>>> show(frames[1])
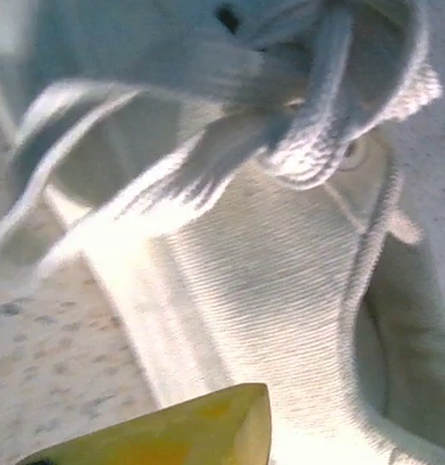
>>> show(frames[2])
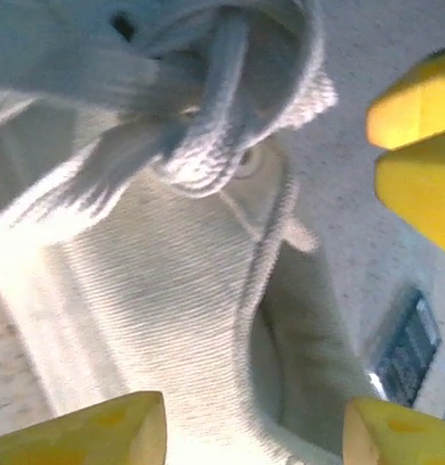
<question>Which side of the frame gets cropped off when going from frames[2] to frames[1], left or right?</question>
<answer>right</answer>
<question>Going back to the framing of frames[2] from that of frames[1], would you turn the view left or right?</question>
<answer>right</answer>
